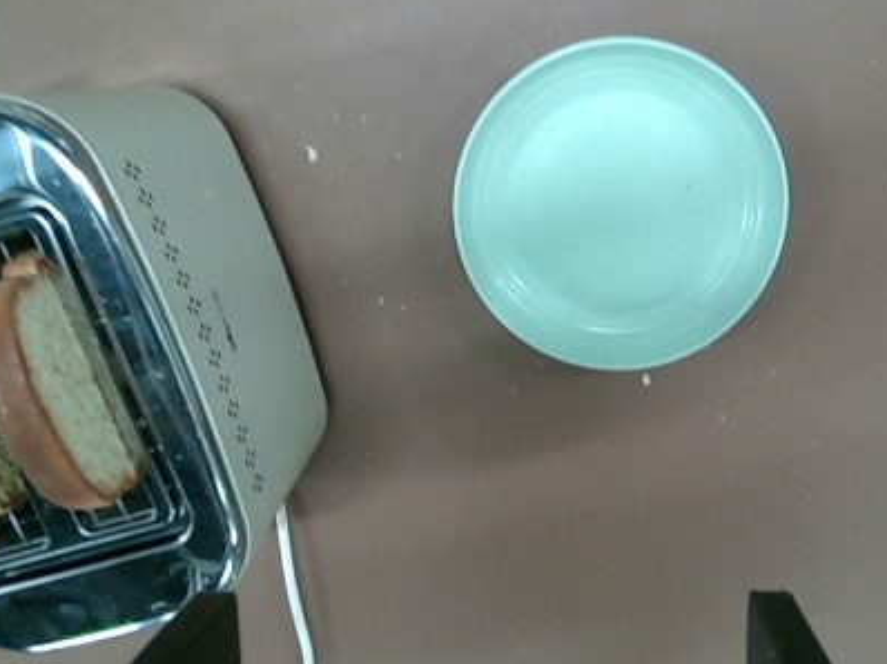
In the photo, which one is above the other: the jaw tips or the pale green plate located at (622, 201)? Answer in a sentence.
The pale green plate located at (622, 201) appears above the jaw tips in the photo.

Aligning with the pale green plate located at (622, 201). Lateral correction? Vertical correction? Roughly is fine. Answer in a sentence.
Move 0.05 m to the right and 0.08 m up to align with the pale green plate located at (622, 201).

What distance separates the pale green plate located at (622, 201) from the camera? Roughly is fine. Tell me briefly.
That's 0.53 m.

